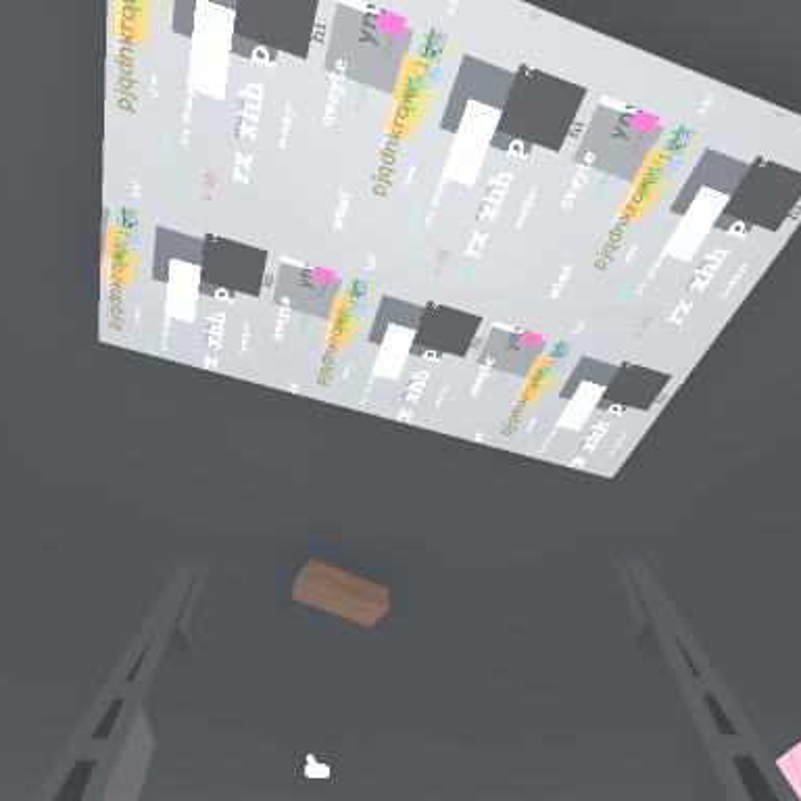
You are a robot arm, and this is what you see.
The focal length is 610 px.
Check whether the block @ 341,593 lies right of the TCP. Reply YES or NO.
NO

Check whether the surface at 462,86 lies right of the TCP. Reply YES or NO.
YES

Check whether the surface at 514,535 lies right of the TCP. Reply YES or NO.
YES

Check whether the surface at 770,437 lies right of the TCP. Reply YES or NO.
YES

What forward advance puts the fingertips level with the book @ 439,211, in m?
0.114 m

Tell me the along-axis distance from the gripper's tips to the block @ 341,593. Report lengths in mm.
144 mm

